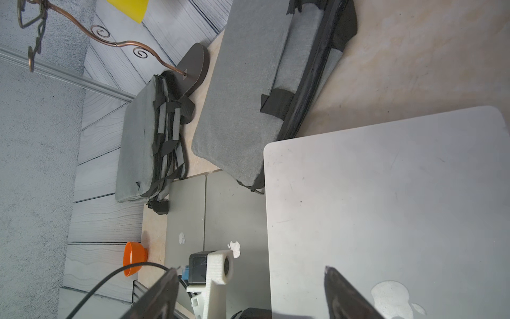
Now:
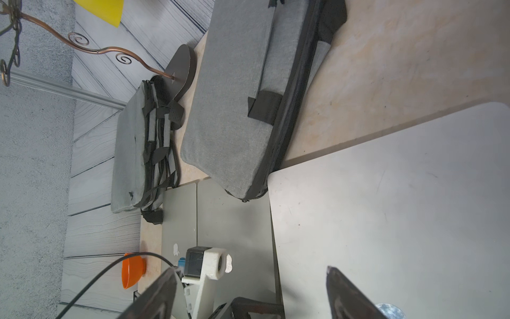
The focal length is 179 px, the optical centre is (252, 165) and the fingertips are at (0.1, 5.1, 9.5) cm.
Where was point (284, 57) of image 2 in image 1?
[298, 60]
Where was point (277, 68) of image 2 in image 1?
[291, 69]
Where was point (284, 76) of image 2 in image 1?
[296, 76]
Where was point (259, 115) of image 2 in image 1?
[271, 110]
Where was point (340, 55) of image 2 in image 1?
[349, 64]
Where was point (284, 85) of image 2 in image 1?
[296, 84]
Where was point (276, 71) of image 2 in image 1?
[290, 72]
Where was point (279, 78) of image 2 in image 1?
[291, 77]
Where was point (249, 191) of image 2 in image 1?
[257, 179]
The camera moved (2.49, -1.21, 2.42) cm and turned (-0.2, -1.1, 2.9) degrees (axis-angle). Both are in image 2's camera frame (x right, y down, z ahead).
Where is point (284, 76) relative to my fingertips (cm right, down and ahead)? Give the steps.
Match in image 1: (296, 76)
Lens distortion: small, but non-square pixels can throw off triangulation
Depth: about 22.9 cm
Right of the camera: about 4.1 cm
Down from the camera: about -10.7 cm
From the fingertips = (right, down, depth) - fingertips = (4.1, -10.7, 22.9) - (0.1, 5.1, 9.5) = (4.0, -15.8, 13.4) cm
If I closed now, would that point be between the fingertips? no
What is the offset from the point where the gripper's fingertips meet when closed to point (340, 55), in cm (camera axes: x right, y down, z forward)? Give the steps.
Match in image 1: (349, 64)
Lens distortion: small
Corrected for the turn = (349, 64) rotated by (0.2, 1.1, -2.9) degrees = (348, 57)
Disparity in x = 348 - 340 = 8 px, too small to triangulate
Depth: about 21.6 cm
Right of the camera: about 10.7 cm
Down from the camera: about -12.5 cm
From the fingertips = (right, down, depth) - fingertips = (10.7, -12.5, 21.6) - (0.1, 5.1, 9.5) = (10.6, -17.6, 12.1) cm
If I closed now, would that point be between the fingertips? no
